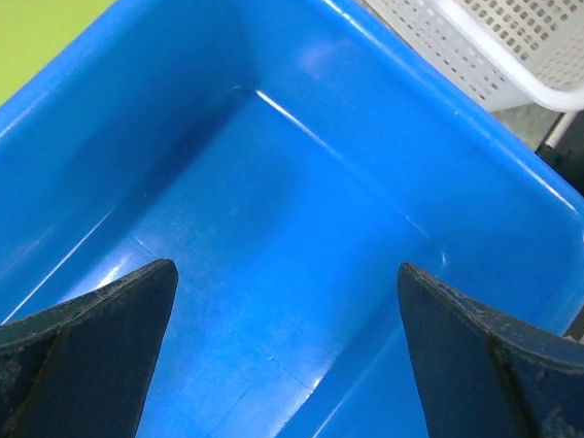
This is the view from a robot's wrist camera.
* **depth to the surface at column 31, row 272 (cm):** 29.7
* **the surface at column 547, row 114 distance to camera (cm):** 37.3
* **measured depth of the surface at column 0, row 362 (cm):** 6.6
